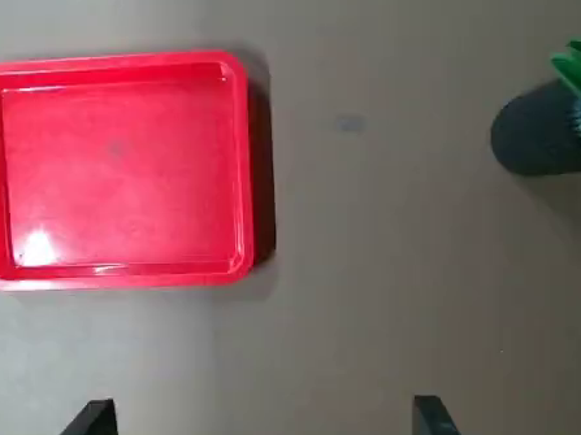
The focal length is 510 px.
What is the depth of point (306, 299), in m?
0.605
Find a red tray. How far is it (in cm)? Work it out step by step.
Position in the image: (108, 161)
Endpoints: (103, 57), (112, 286)
Size in pixels = √((112 − 103)² + (286 − 57)²) = 229 px
Real size ≈ 26.1 cm
Depth = focal length × real size ÷ size in pixels = 510 × 26.1 ÷ 229 = 58.1 cm
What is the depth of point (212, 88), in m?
0.590
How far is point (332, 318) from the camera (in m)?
0.605
